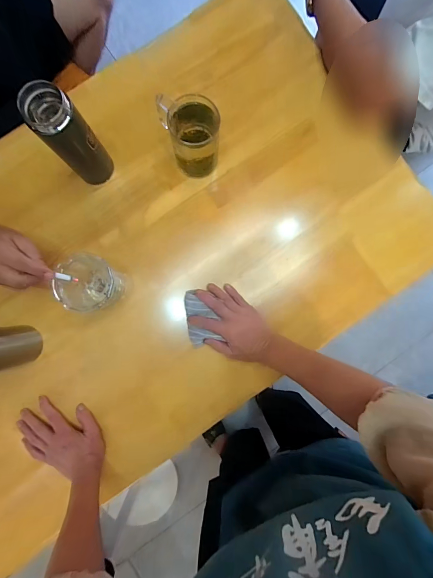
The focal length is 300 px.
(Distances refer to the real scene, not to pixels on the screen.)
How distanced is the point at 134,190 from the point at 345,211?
0.413 meters

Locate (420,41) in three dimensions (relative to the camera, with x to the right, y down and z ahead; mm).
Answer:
(326, -395, 487)

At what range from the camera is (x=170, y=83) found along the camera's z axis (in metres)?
0.601

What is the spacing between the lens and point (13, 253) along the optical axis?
454 millimetres

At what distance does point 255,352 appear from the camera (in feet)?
1.731

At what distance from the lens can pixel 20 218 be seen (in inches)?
22.60

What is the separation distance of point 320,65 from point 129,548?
5.595 ft

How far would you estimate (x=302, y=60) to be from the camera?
0.607m

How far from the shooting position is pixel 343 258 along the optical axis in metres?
0.594

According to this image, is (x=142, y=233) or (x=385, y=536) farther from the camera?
(x=142, y=233)

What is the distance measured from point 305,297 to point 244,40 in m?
0.527

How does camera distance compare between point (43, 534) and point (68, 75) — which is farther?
point (68, 75)

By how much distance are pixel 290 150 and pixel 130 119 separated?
319 mm

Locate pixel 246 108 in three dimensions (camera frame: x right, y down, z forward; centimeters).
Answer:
(6.0, -35.9, 60.5)

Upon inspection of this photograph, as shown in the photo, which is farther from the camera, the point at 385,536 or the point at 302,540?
the point at 302,540

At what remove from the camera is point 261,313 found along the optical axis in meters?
0.586

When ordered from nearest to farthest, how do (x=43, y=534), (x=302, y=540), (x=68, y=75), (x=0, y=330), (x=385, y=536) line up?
(x=385, y=536) → (x=302, y=540) → (x=0, y=330) → (x=43, y=534) → (x=68, y=75)

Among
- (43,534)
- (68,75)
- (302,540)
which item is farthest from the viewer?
(68,75)

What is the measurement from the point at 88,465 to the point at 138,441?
0.091 meters

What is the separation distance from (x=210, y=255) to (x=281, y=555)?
0.458 metres

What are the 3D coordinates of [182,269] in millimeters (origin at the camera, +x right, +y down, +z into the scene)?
(-66, -39, 599)

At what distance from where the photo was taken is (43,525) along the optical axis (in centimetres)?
58.0

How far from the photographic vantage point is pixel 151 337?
59.6 cm
